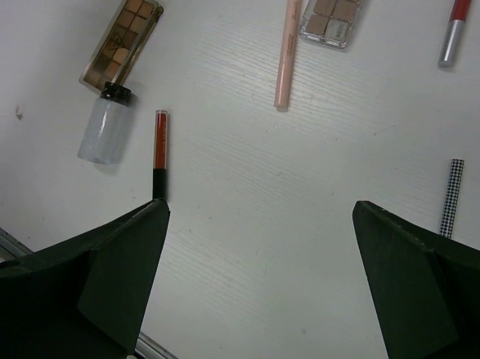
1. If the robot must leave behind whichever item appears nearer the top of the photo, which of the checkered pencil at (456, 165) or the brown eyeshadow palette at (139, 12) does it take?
the checkered pencil
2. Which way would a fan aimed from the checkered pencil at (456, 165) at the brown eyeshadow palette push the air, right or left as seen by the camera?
left
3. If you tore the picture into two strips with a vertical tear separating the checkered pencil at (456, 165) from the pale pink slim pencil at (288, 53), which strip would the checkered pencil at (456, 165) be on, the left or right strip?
right
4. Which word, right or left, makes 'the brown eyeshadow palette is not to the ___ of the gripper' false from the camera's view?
left
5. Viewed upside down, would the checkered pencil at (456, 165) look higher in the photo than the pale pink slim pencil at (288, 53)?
yes
